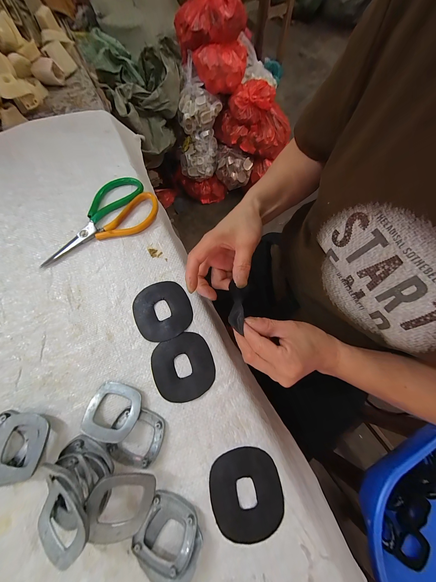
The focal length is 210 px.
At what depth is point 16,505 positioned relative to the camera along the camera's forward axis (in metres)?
0.227

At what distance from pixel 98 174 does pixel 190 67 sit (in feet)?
2.983

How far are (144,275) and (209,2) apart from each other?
3.768 ft

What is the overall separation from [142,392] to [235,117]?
1.139 metres

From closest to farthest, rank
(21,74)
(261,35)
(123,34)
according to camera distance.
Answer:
(21,74)
(123,34)
(261,35)

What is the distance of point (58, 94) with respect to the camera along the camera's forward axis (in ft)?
1.352

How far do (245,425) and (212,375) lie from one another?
6.8 centimetres

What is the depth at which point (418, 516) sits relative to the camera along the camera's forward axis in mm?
418

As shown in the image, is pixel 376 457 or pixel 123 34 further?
pixel 123 34

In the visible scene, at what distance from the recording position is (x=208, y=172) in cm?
109.0

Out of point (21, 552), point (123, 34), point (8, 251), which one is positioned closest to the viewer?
point (21, 552)

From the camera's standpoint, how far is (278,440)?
0.841 feet

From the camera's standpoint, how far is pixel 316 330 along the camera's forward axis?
0.238 meters

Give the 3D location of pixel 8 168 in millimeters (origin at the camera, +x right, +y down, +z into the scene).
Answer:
(-359, -210, 356)

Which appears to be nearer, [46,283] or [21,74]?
[46,283]

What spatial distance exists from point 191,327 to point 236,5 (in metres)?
1.236

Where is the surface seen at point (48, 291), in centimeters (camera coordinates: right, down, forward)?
(-24.1, 0.1, 29.6)

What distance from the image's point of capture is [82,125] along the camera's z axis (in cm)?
38.2

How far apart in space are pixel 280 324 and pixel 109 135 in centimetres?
45.2

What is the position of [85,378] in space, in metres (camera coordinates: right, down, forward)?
(-0.169, 0.111, 0.265)

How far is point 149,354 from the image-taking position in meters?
0.274

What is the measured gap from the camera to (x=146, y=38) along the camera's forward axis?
91.0 centimetres

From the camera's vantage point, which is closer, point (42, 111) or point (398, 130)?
point (398, 130)
